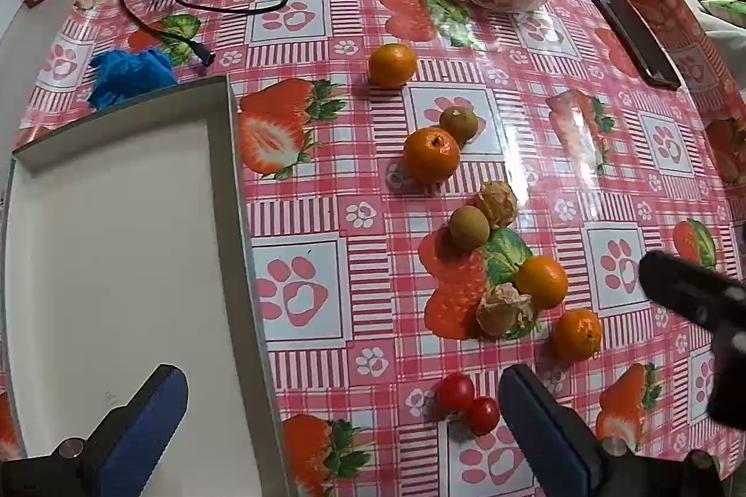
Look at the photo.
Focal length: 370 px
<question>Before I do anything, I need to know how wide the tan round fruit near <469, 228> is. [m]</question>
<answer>0.025m</answer>
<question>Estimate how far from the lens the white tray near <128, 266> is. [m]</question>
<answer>0.235m</answer>
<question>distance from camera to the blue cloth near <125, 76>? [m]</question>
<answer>0.246m</answer>
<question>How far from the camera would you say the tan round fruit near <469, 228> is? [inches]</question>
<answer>8.7in</answer>
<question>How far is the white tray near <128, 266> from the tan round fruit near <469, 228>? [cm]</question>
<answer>23.4cm</answer>
